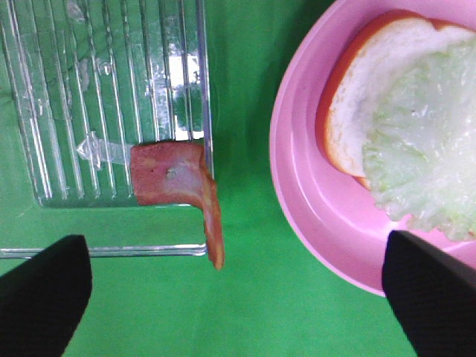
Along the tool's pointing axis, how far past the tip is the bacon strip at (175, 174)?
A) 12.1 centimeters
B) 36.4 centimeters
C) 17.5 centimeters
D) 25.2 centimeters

A

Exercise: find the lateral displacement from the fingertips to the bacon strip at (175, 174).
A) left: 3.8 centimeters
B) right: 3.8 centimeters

A

